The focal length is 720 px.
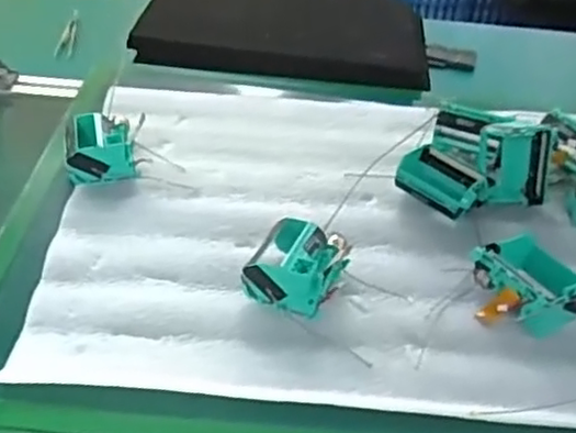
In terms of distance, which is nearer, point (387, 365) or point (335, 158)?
point (387, 365)

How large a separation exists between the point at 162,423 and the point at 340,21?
0.642 meters

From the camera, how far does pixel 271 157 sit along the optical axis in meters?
0.689

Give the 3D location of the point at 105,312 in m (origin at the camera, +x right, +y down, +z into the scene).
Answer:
(-0.126, 0.066, 0.493)

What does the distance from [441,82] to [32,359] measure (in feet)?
2.284

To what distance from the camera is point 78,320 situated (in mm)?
485

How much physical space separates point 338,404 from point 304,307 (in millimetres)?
77

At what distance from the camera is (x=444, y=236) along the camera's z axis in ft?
1.978

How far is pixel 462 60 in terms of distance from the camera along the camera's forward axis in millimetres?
951

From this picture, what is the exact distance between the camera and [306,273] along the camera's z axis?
0.487 m

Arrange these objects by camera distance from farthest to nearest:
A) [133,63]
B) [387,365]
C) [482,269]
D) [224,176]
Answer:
[133,63]
[224,176]
[482,269]
[387,365]

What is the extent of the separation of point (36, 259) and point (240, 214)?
0.167 m

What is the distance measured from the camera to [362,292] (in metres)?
0.531

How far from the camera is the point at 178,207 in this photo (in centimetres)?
60.1

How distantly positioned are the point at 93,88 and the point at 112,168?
183mm

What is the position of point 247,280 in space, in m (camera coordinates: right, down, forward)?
(-0.028, 0.045, 0.503)

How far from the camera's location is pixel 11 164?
2.609 feet

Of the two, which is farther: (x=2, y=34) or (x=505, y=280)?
(x=2, y=34)

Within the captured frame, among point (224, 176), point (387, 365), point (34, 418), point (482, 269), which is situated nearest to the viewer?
point (34, 418)

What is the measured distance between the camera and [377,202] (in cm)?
63.3

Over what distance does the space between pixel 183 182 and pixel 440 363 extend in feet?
0.889

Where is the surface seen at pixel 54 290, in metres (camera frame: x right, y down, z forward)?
(-0.165, 0.052, 0.502)

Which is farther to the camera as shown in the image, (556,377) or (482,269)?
(482,269)
